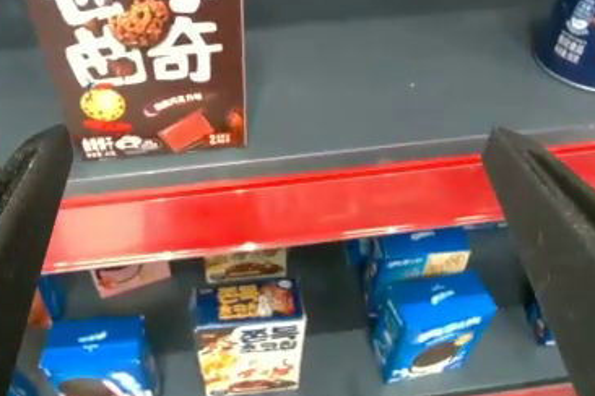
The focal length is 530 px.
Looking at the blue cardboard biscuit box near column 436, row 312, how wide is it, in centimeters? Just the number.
12
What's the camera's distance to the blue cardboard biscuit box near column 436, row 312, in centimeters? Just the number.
51
